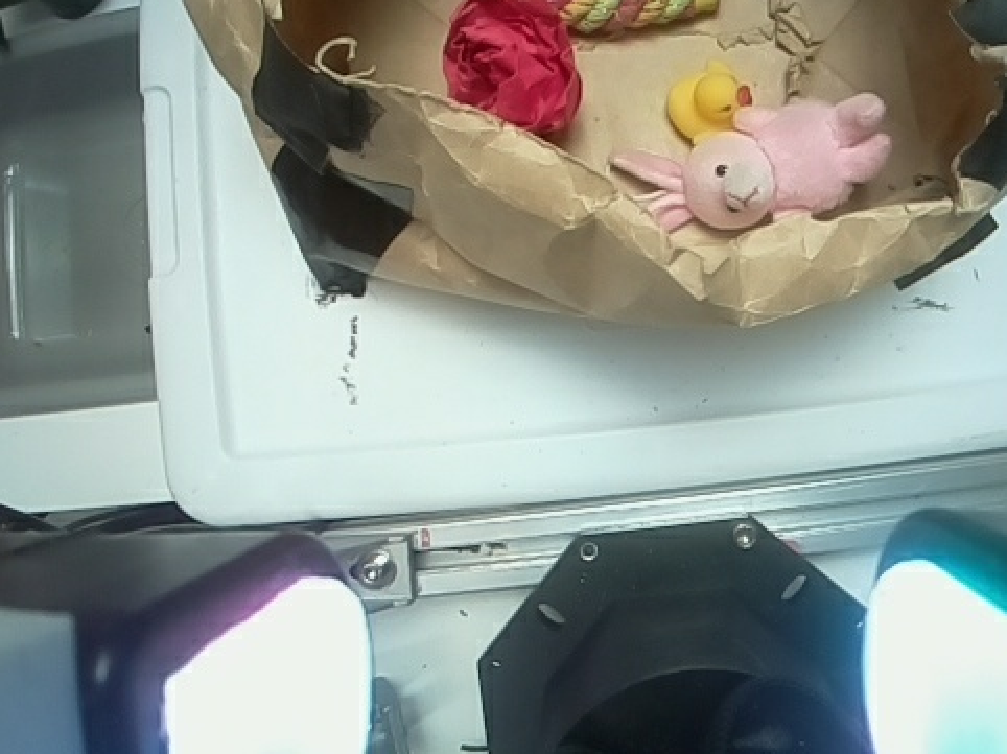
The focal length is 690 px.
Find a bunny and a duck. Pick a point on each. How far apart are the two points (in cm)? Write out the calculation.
Bunny: at (790, 159), depth: about 25.2 cm
Duck: at (703, 101), depth: about 27.4 cm
Difference across the image: about 4.1 cm
Depth difference = 27.4 - 25.2 = 2.2 cm
Straight-line distance = sqrt(difference across the image^2 + depth difference^2) = sqrt(4.1^2 + 2.2^2) = 4.7 cm
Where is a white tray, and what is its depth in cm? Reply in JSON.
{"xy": [397, 399], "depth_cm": 28.6}
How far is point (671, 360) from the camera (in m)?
0.283
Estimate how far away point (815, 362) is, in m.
0.282
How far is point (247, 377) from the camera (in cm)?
28.9
